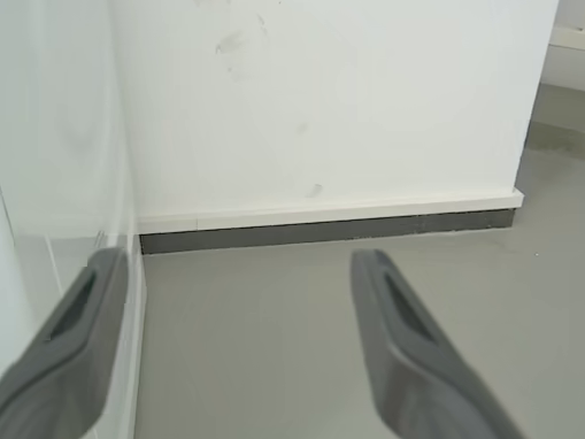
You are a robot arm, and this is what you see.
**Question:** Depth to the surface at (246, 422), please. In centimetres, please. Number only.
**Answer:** 72.2

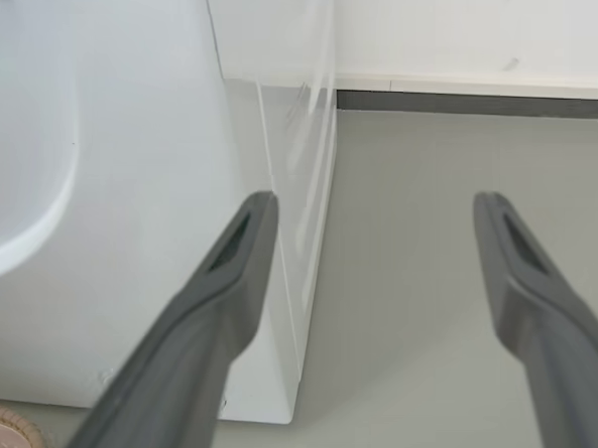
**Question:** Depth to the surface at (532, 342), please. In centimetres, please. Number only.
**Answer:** 8.1

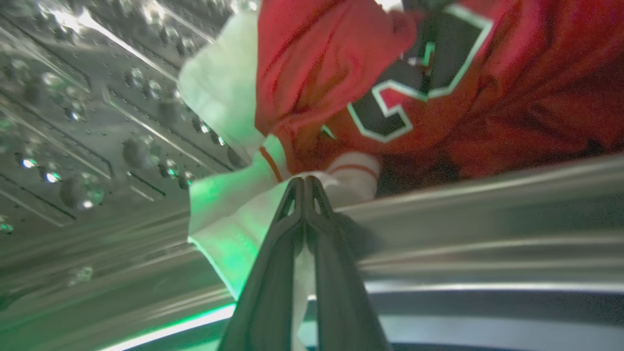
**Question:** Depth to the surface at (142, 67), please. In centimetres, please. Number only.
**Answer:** 19.1

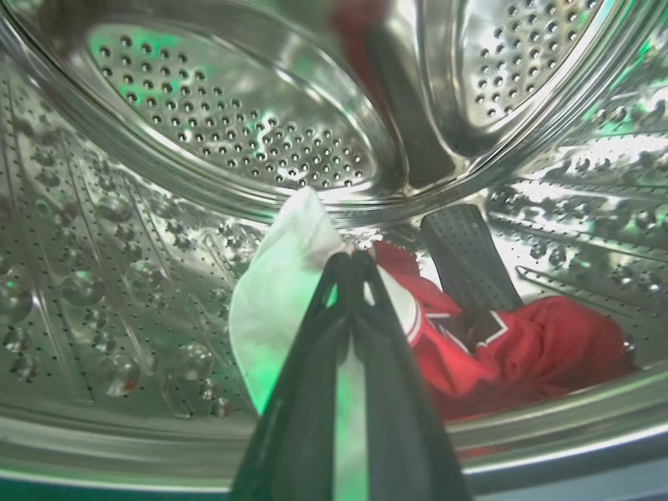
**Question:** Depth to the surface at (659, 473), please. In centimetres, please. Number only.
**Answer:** 11.4

